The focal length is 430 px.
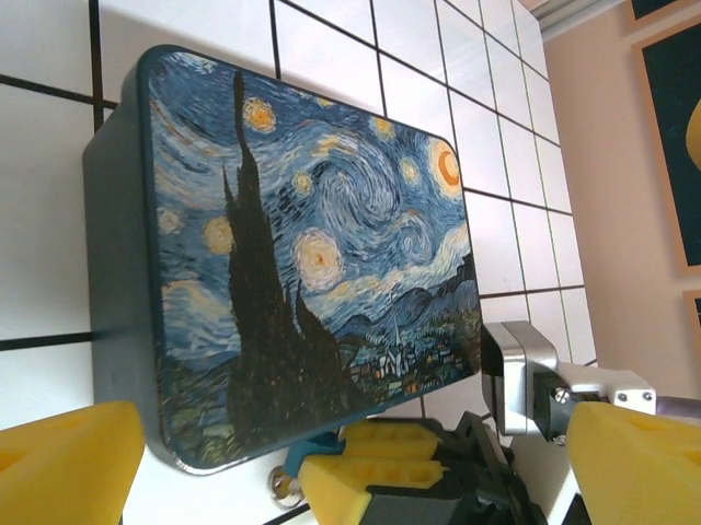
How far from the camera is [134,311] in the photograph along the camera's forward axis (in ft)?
0.418

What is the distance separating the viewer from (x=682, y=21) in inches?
22.22

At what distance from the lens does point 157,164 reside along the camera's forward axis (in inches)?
4.84

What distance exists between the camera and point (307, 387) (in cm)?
14.7

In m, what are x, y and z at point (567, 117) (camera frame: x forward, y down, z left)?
(0.651, -0.224, -0.333)

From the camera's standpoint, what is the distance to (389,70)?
13.52 inches

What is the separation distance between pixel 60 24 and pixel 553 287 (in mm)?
508

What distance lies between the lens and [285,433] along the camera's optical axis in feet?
0.455

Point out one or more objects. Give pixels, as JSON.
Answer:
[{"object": "padlock", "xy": [311, 447]}, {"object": "small metal ring", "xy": [287, 482]}]

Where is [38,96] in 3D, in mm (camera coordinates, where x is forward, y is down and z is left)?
(170, -67, 123)

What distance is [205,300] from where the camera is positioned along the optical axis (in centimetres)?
12.7

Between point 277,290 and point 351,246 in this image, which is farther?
point 351,246

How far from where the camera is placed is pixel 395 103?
34.2 centimetres

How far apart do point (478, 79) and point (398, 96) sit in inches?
6.27

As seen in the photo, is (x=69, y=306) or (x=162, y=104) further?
(x=69, y=306)

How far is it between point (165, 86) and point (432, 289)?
0.455 ft

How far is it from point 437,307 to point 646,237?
524 millimetres

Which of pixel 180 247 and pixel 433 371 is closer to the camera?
pixel 180 247
